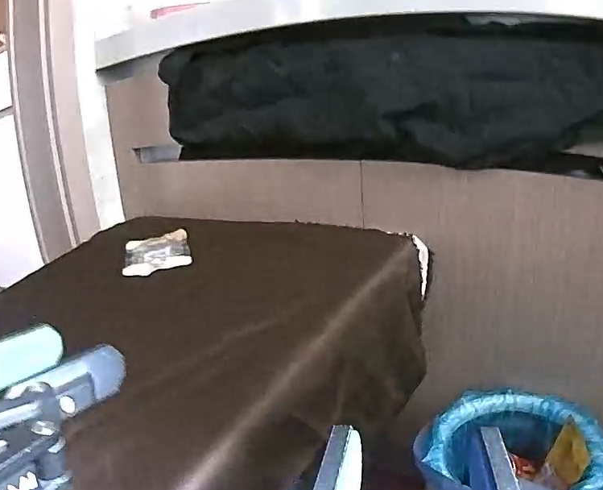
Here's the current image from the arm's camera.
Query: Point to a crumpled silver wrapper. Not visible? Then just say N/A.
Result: (157, 255)
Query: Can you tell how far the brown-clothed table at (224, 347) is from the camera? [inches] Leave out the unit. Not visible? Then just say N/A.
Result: 16.7
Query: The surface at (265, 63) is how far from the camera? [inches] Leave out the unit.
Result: 25.4
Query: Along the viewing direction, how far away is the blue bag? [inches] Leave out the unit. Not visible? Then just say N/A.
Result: 17.6
